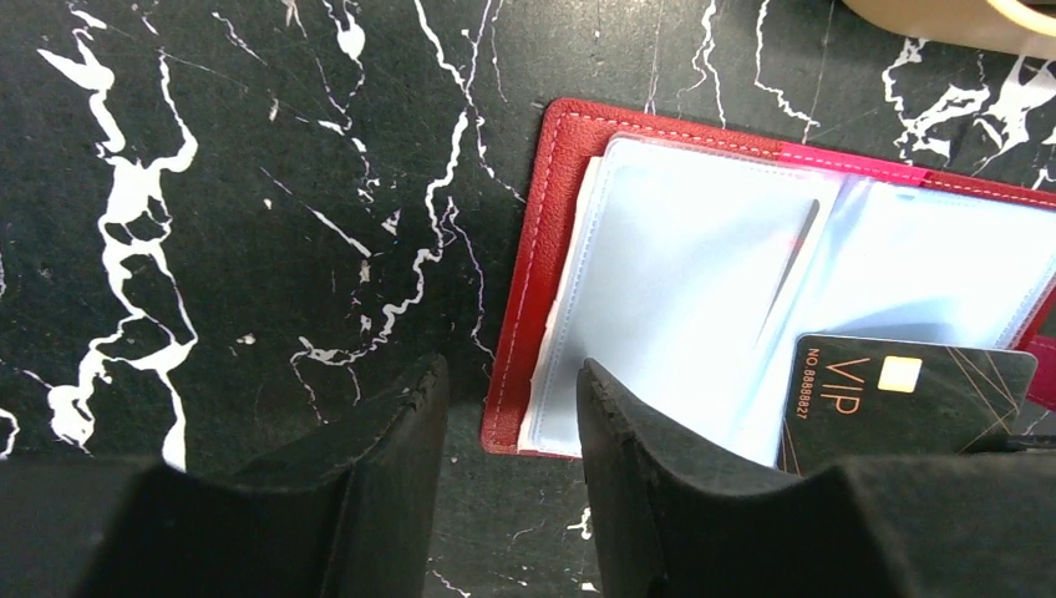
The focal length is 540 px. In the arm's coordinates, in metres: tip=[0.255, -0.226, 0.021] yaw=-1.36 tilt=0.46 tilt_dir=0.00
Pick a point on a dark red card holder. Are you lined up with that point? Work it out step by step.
Dark red card holder: pixel (580, 123)
Going straight down, the gripper lands at: (508, 359)
Error right in the image ≈ 0.018 m
Error up in the image ≈ 0.065 m
Image right, in the arm's axes = (cos(yaw), sin(yaw)) = (cos(-1.36), sin(-1.36)) = (0.209, -0.978)
Image up, in the arm's axes = (-sin(yaw), cos(yaw)) = (0.978, 0.209)
Move = error right × image right + error up × image up = 0.018 × (0.209, -0.978) + 0.065 × (0.978, 0.209) = (0.067, -0.004) m
Goal = tip + move = (0.255, -0.226) + (0.067, -0.004) = (0.322, -0.230) m
Distance to move = √(0.067² + (-0.004)²) = 0.067 m
Lined up (within 0.02 m)? 0.067 ≥ 0.02, so no
